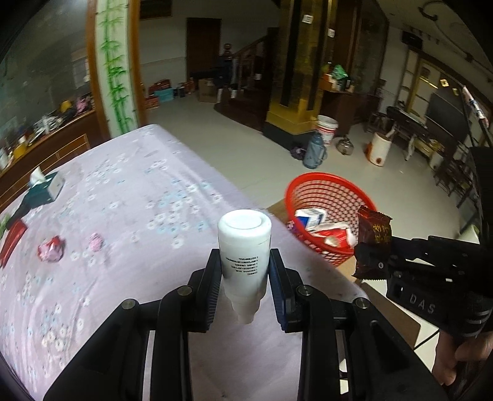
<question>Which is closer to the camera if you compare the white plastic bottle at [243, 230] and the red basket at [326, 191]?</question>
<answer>The white plastic bottle is closer.</answer>
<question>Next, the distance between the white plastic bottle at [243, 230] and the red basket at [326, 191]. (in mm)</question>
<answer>Close to 381 mm.</answer>
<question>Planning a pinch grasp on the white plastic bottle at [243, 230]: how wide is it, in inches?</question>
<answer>About 1 in across.</answer>
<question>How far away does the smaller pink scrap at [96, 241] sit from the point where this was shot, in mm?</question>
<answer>Maybe 260 mm.</answer>
